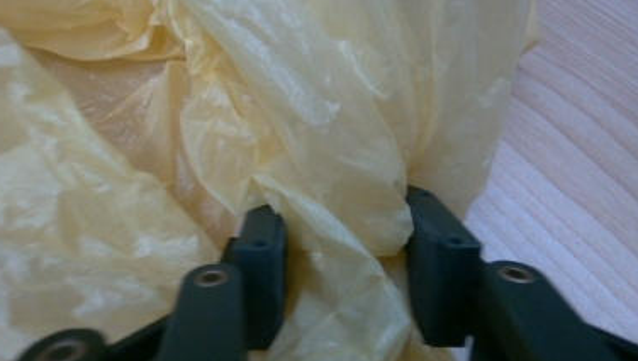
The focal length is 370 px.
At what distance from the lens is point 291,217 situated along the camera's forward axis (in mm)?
83

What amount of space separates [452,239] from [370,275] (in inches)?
0.70

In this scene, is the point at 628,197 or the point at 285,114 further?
the point at 628,197

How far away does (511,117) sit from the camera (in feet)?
0.449

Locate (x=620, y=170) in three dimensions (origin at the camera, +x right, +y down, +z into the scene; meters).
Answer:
(0.102, -0.003, 0.127)

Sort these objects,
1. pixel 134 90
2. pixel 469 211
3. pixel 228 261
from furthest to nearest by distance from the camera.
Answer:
pixel 134 90 → pixel 469 211 → pixel 228 261

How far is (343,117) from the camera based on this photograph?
0.262 ft

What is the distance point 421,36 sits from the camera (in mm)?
86

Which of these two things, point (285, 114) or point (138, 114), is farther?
point (138, 114)

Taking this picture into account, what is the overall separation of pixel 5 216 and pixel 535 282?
0.127 m

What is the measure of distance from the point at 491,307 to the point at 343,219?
0.033 m

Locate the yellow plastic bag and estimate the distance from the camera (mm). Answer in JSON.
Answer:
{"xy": [119, 156], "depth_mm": 107}

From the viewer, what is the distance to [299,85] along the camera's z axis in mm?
80

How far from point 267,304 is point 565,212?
10.2 cm

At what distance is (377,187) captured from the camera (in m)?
0.081

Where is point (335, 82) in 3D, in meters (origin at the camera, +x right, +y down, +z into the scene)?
(0.003, -0.021, 0.081)

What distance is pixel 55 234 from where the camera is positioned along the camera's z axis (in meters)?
0.095

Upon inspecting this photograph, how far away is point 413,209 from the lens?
85 mm
